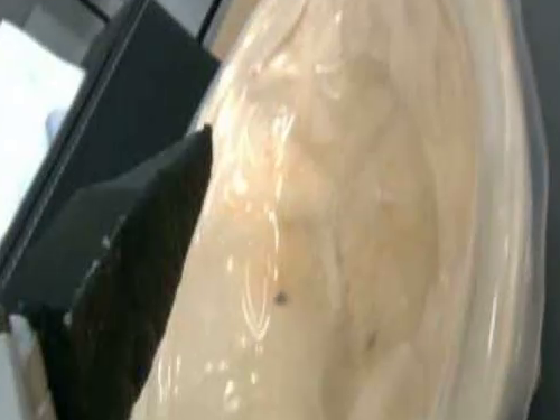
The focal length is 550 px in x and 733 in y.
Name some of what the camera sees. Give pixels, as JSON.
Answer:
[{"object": "bowl", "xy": [366, 261]}]

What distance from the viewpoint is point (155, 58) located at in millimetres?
351

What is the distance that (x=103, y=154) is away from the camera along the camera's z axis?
1.090 ft

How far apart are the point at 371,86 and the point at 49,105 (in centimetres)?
26.8

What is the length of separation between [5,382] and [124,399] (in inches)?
1.04

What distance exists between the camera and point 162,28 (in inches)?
14.03

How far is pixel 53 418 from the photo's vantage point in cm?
8.6

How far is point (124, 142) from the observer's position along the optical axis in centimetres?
33.7

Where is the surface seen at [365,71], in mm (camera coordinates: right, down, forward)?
(30, -37, 187)

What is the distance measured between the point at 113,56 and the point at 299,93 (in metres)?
0.193

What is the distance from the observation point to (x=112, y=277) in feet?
0.313

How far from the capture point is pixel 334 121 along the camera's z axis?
0.196 m

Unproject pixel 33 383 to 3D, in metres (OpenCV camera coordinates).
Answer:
(-0.032, 0.017, 0.081)

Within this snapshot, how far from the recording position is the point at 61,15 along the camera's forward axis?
2.584 metres
